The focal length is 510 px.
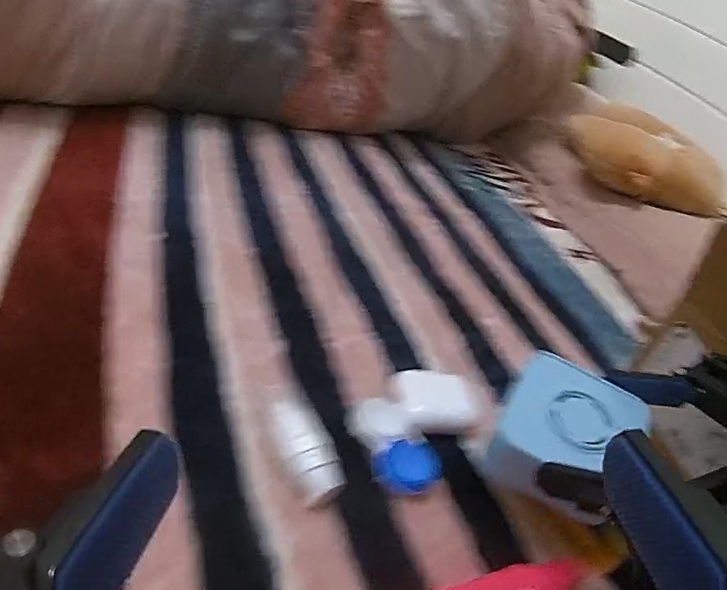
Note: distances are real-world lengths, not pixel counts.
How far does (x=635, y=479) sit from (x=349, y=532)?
0.163 metres

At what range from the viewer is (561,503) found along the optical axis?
21.9cm

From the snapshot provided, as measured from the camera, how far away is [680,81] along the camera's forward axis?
2.813 feet

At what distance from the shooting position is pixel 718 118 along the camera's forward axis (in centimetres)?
78.3

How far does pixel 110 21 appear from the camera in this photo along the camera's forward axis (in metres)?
0.386

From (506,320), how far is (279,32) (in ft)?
1.244

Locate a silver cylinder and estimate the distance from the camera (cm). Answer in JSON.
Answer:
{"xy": [302, 454], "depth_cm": 22.8}

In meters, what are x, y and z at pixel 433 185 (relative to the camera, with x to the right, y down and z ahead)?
(0.084, -0.133, 0.601)

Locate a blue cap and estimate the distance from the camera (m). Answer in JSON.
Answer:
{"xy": [407, 466], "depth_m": 0.246}

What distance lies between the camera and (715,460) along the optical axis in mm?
283

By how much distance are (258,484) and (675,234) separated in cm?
55.6

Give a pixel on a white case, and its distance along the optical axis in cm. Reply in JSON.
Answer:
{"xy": [434, 400], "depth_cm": 29.2}

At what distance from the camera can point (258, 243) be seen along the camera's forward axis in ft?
1.261

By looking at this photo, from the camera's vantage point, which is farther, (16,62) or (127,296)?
(16,62)

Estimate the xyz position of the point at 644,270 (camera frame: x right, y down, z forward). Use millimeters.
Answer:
(324, -27, 521)

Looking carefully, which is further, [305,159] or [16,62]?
[305,159]

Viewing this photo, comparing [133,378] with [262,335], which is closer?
[133,378]

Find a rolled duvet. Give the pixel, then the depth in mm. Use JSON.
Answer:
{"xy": [146, 1], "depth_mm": 392}

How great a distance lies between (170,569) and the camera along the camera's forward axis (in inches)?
6.87

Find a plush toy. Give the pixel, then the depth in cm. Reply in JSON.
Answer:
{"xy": [642, 157], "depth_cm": 57.5}

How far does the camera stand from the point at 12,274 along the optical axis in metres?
0.260

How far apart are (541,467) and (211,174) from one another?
14.79 inches
